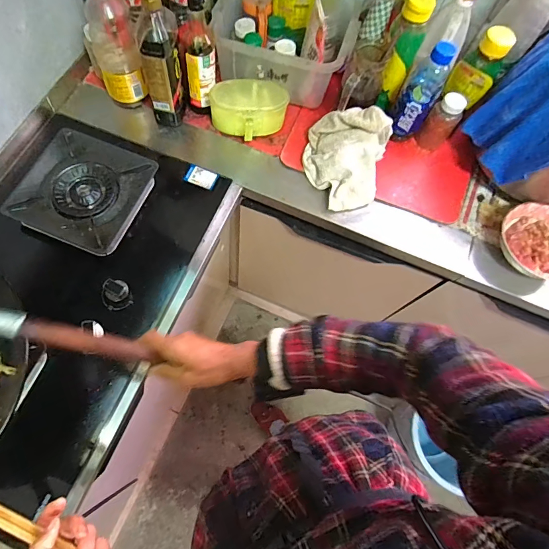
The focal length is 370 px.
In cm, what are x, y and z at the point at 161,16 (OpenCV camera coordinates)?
(-19.7, -44.5, 63.1)

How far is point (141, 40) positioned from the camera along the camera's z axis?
2.143 ft

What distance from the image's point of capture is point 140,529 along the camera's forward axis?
1.07 m

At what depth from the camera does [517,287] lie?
0.78 meters

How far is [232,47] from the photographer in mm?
771

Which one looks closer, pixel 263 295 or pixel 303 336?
pixel 303 336

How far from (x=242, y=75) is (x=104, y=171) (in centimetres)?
36.9

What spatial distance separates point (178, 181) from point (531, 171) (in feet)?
2.23

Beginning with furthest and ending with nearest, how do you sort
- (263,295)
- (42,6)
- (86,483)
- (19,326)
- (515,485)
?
(263,295), (42,6), (86,483), (19,326), (515,485)

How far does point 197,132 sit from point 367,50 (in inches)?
14.77

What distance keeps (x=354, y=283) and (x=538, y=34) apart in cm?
77.7

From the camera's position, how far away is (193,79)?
0.76 meters

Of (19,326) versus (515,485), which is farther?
(19,326)

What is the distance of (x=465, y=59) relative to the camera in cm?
75.9

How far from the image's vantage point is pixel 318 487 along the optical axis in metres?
0.44

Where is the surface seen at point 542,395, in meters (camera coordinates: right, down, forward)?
(0.188, 0.087, 0.279)

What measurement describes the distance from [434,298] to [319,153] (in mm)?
708

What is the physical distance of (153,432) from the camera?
1.18 meters

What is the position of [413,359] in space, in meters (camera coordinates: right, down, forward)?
(0.136, 0.086, 0.382)

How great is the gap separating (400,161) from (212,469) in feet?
3.50

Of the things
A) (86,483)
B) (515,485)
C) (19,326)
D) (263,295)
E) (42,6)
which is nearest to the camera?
(515,485)

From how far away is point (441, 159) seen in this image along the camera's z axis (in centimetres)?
85.9
